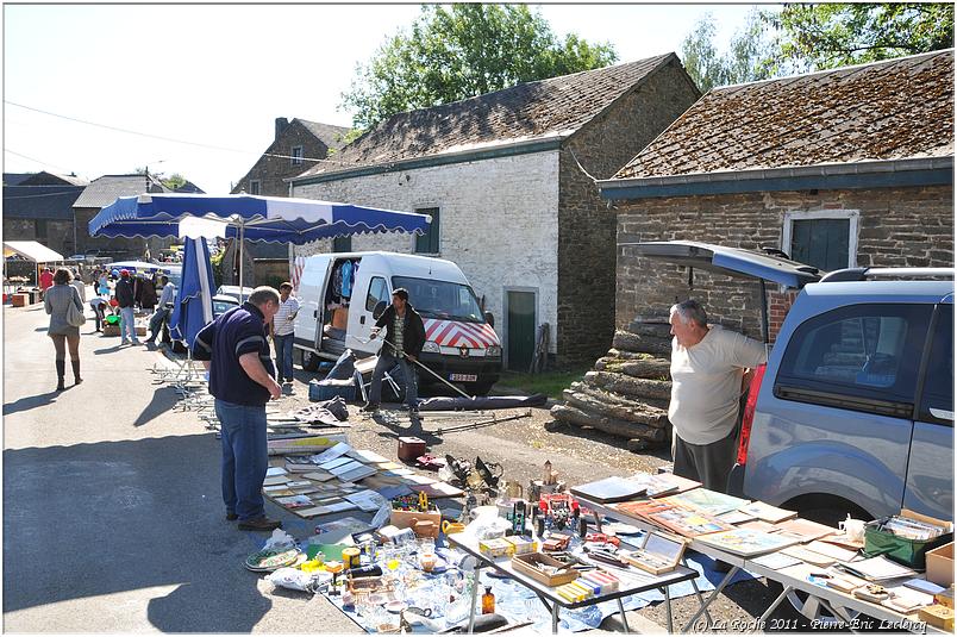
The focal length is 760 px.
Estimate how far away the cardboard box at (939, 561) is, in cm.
325.4
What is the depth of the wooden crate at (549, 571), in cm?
363.7
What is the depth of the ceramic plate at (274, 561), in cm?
540.8
